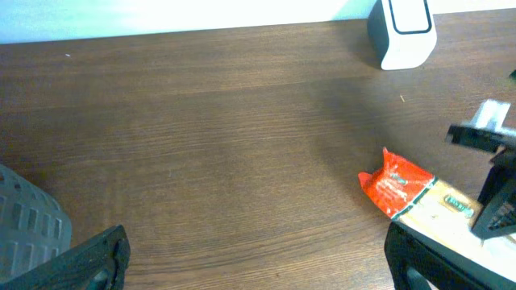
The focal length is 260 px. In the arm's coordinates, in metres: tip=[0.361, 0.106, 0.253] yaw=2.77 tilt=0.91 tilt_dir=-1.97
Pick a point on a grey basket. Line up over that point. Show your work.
Grey basket: at (35, 221)
Spot straight below the gripper: (247, 263)
Offset right in the image ≈ -0.214 m
Offset up in the image ≈ 0.031 m
Image right, in the arm's axes = (cos(yaw), sin(yaw)) = (cos(2.77), sin(2.77)) = (-0.932, 0.363)
Image up, in the arm's axes = (-sin(yaw), cos(yaw)) = (-0.363, -0.932)
Move = offset right × image right + offset up × image up = -0.214 × (-0.932, 0.363) + 0.031 × (-0.363, -0.932) = (0.188, -0.107) m
Goal = tip + move = (0.361, 0.106) + (0.188, -0.107) = (0.549, -0.001) m
Length of the move = √(0.188² + (-0.107)²) = 0.216 m
Lined up already (within 0.02 m)? 0.216 ≥ 0.02, so no
